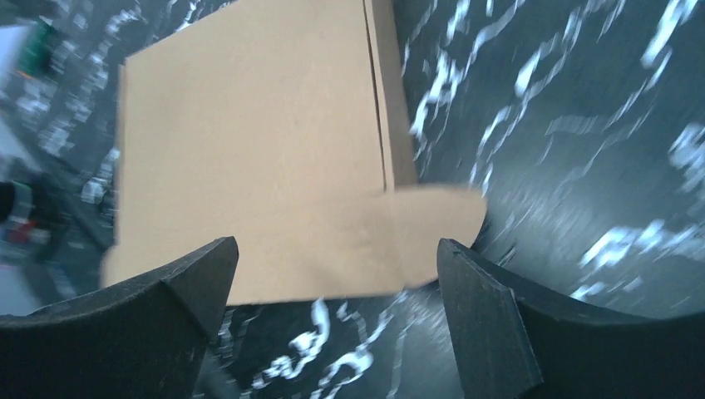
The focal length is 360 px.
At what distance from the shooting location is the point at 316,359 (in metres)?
0.29

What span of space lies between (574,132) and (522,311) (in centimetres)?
19.9

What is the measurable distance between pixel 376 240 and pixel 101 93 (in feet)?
1.52

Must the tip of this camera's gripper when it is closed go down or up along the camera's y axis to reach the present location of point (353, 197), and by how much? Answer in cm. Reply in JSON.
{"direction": "up", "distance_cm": 2.1}

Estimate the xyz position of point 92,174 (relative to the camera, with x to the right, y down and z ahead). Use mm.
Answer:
(-333, -36, 456)

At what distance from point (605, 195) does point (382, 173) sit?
0.453 ft

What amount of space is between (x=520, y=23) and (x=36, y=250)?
0.63m

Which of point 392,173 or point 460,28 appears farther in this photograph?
point 460,28

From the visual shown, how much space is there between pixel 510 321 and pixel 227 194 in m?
0.23

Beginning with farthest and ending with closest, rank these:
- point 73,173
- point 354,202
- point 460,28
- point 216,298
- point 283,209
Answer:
point 73,173 → point 460,28 → point 283,209 → point 354,202 → point 216,298

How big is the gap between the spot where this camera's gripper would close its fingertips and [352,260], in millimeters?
68

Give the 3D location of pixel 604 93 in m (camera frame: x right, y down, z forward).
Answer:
(0.159, -0.070, 0.226)

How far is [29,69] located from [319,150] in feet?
1.93

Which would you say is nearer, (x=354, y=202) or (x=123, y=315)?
(x=123, y=315)

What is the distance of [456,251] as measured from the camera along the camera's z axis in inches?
4.91

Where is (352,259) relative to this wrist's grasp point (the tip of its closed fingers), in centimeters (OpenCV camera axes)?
(0.8, 1.6, 6.6)

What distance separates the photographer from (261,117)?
26.1cm

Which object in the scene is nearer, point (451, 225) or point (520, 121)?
point (451, 225)

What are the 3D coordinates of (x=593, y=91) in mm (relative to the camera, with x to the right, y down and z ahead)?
(154, -71, 229)

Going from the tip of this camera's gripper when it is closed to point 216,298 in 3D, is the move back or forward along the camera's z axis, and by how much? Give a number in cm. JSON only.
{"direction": "back", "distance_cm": 2.2}

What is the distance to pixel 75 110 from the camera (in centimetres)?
49.4

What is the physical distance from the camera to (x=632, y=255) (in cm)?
20.9

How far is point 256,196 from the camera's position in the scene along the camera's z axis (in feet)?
0.83

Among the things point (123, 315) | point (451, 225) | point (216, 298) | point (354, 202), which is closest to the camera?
point (123, 315)

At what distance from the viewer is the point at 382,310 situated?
269 mm

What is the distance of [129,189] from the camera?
31.8cm

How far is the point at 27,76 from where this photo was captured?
571 millimetres
